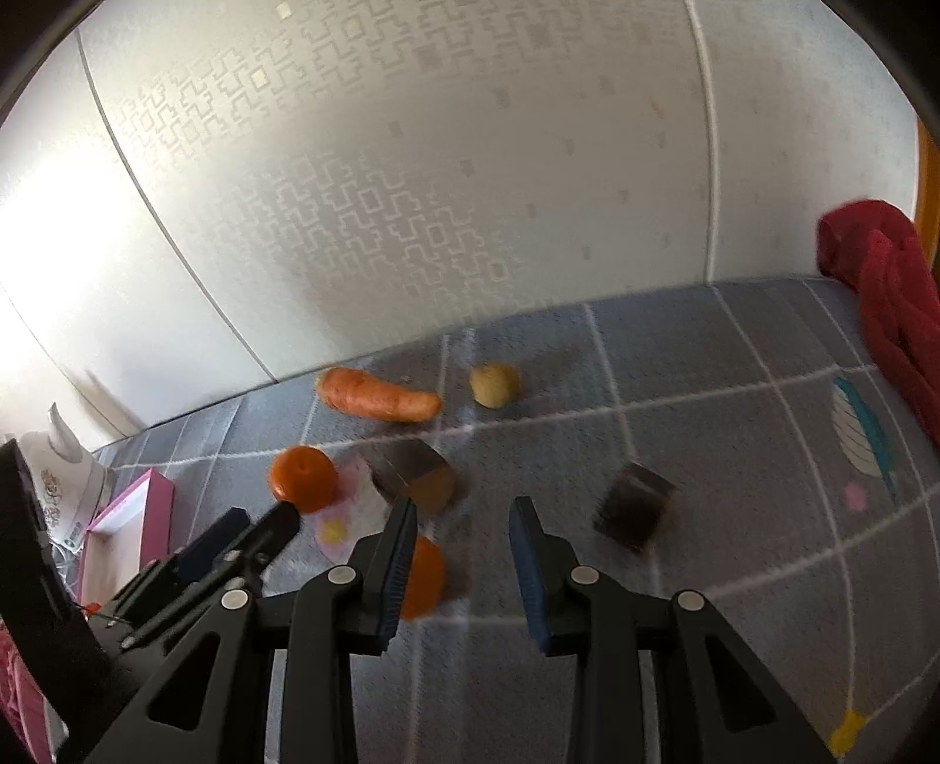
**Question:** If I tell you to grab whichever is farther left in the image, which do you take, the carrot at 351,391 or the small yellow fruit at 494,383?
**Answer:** the carrot

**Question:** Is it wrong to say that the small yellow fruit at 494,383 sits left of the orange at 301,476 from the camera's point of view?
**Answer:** yes

